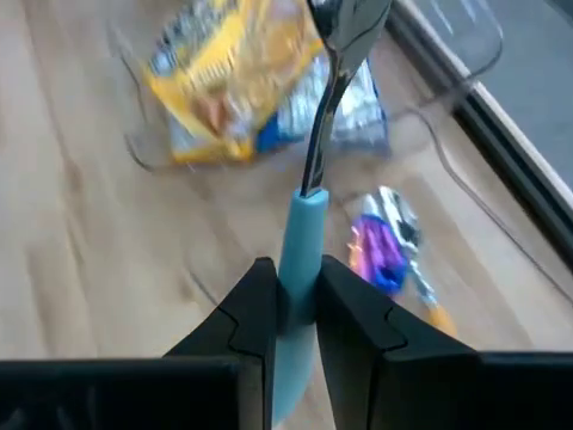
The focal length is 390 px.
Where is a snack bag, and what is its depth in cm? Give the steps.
Location: (238, 47)
Edges: (164, 31), (276, 105)
Span in the image = sqrt((276 - 164)**2 + (105 - 31)**2) = 134 px
Real span ~ 10.4 cm
Depth = focal length * real span / span in the image = 390 * 10.4 / 134 = 30.3 cm
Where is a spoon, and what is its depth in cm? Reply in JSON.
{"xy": [350, 19], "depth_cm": 8.7}
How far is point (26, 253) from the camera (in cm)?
35.4
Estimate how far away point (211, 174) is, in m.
0.358
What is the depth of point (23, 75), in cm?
43.2
